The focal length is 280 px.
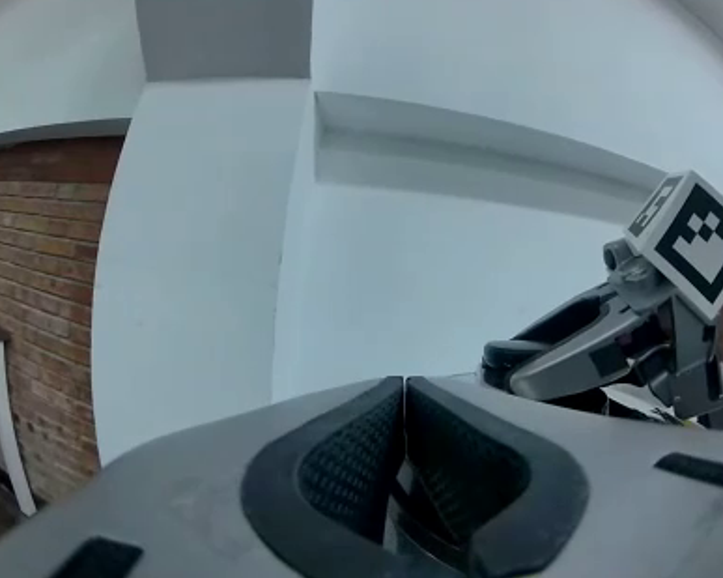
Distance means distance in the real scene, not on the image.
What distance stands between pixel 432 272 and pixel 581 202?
0.537 meters

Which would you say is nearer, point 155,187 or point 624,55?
point 155,187

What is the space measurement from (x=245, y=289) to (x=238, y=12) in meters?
0.515

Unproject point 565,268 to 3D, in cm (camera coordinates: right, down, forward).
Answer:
(57.5, -4.1, 68.3)

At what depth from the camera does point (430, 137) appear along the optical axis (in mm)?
635

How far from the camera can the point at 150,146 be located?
1.506ft

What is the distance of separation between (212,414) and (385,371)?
0.382 meters

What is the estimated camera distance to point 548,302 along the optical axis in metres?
0.684

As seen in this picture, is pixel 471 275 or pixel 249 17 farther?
pixel 471 275

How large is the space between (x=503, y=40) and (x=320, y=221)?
682 millimetres

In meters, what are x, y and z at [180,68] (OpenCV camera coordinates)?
(-0.400, -0.441, 0.437)

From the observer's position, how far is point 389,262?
0.669 m

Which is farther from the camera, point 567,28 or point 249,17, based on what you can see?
point 567,28

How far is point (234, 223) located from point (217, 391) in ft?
0.955

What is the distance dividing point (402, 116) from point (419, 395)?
2.060ft

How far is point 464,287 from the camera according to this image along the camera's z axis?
2.218 ft

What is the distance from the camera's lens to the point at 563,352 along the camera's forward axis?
0.153m

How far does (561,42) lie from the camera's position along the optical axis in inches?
19.89

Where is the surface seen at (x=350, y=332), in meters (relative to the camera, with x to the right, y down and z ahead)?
(-0.027, 0.101, 0.671)

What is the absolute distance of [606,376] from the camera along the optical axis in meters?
0.136

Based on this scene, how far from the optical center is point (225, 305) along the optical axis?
0.467m
